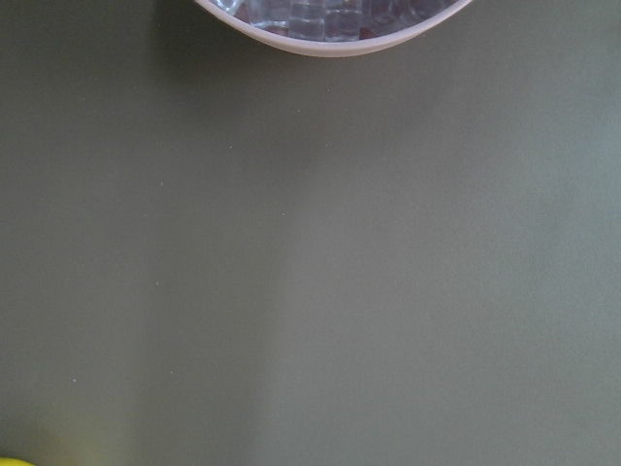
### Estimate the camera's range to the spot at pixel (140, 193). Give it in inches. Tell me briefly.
The depth of the spot at pixel (140, 193) is 12.2 in.

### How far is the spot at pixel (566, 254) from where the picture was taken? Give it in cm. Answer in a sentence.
In this image, the depth of the spot at pixel (566, 254) is roughly 30.5 cm.

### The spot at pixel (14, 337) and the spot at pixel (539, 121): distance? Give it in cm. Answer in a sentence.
The spot at pixel (539, 121) lies at a distance from the spot at pixel (14, 337) of about 39.7 cm.

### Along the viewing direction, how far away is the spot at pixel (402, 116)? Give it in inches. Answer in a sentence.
In camera coordinates, the spot at pixel (402, 116) has a depth of 11.8 in.

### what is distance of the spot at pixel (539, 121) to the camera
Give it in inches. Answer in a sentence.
The distance between the lens and the spot at pixel (539, 121) is 11.7 in.

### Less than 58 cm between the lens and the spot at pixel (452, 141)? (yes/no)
Yes

